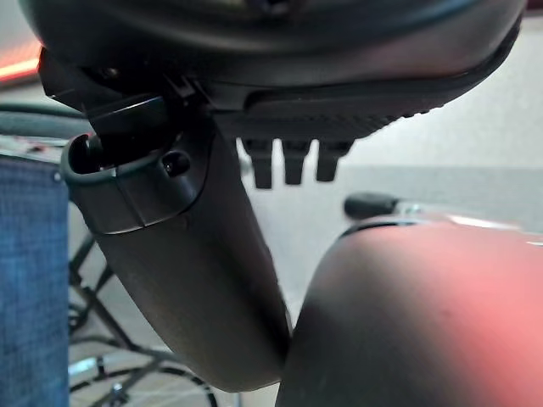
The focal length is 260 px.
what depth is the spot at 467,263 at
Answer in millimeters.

71mm

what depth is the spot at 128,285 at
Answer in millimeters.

60mm

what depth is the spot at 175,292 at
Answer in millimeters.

64mm

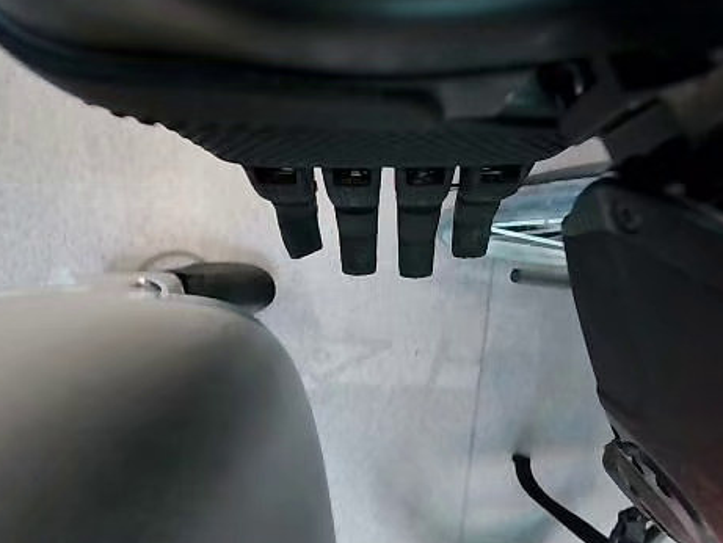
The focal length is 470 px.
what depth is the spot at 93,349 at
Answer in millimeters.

122mm

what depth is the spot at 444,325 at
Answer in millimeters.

651mm

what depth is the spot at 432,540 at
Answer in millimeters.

668mm

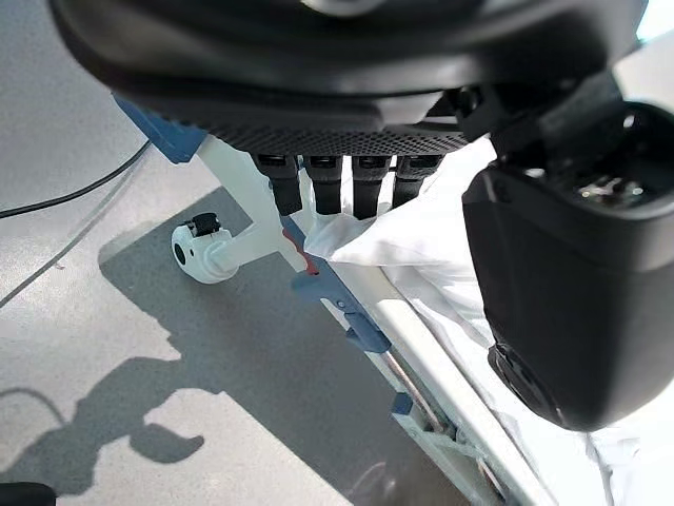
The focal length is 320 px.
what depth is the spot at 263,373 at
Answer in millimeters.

612mm

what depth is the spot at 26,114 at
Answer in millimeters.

474mm

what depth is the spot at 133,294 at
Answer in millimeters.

515mm

